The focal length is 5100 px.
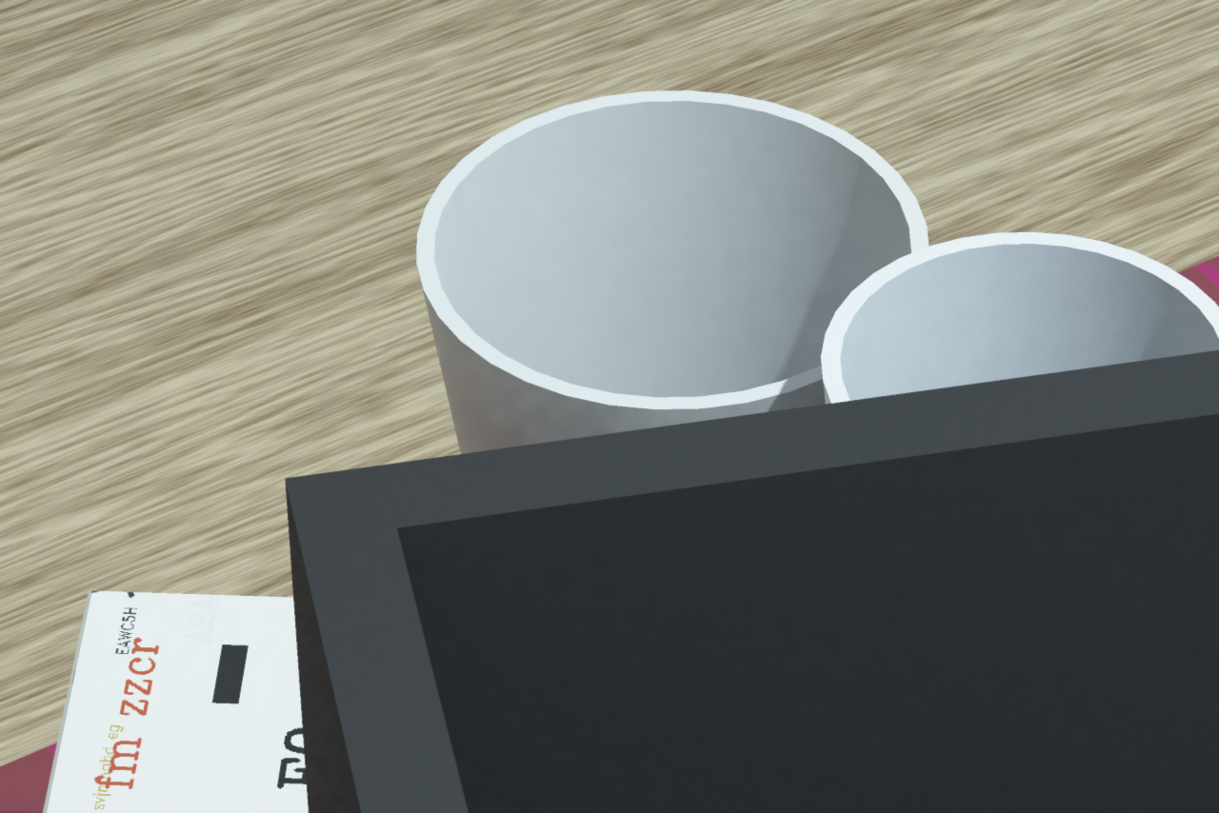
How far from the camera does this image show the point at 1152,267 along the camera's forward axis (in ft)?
2.680

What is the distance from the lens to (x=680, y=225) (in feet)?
2.946

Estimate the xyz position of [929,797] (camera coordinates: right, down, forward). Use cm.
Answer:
(4.6, 5.6, 73.4)

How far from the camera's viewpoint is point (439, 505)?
0.684 metres

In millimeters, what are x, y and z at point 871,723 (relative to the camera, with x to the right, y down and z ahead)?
(37, 45, 722)

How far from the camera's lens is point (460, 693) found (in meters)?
0.702

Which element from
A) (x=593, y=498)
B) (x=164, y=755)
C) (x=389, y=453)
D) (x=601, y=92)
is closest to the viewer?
(x=593, y=498)

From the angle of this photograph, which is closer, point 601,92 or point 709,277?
point 709,277

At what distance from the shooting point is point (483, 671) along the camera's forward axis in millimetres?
701

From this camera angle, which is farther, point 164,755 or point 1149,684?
point 164,755

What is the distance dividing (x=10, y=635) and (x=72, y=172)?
0.949 feet

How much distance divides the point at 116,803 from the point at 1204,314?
0.615ft

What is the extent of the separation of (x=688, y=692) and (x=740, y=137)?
0.196 metres

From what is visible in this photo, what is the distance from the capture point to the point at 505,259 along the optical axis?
2.905 ft

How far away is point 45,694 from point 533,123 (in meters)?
1.070

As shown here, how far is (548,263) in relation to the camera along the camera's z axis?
894mm

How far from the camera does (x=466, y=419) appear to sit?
2.802 ft

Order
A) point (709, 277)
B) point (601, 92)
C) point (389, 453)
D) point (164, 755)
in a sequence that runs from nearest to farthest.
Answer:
point (164, 755)
point (709, 277)
point (389, 453)
point (601, 92)

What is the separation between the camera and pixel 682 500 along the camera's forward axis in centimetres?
68.8

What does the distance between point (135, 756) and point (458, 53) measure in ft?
4.755

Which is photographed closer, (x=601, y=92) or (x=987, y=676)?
(x=987, y=676)

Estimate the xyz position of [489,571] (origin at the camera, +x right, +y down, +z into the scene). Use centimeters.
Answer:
(-1.6, 2.2, 68.9)

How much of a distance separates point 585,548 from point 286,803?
11.4 cm
